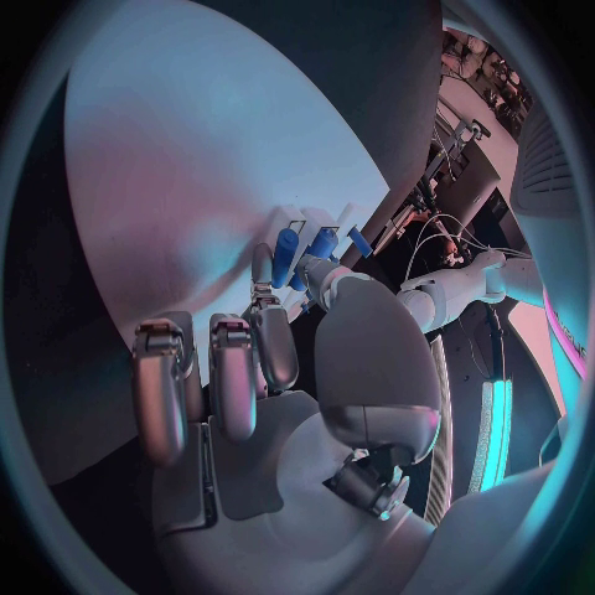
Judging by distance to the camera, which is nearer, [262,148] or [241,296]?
[262,148]

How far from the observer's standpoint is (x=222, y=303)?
142 millimetres

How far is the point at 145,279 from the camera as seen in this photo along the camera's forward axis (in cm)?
6.8

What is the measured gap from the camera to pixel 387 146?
0.155m

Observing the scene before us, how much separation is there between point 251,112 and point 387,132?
0.166m

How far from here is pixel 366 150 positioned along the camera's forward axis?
0.131m

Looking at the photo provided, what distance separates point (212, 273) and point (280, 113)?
89 millimetres

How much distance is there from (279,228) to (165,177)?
7.8 cm

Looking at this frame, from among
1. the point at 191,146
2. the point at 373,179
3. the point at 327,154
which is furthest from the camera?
the point at 373,179

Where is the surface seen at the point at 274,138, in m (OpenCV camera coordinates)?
(-0.009, -0.065, 0.071)

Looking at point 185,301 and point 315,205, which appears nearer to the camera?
point 185,301

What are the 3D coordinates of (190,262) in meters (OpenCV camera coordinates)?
(-0.060, -0.016, 0.087)

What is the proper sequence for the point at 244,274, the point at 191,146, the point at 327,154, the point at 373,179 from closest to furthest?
the point at 191,146 < the point at 327,154 < the point at 244,274 < the point at 373,179

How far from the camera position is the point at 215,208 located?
77 millimetres

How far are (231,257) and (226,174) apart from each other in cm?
5.1

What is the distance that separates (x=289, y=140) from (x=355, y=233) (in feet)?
0.609

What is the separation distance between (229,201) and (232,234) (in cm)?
2.1

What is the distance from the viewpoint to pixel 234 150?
62 millimetres

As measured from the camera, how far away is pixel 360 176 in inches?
6.15

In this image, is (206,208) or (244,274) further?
(244,274)

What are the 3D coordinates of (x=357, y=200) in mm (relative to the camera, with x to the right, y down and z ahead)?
(84, -101, 194)

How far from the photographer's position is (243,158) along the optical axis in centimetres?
6.8

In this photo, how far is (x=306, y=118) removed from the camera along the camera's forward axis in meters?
0.072
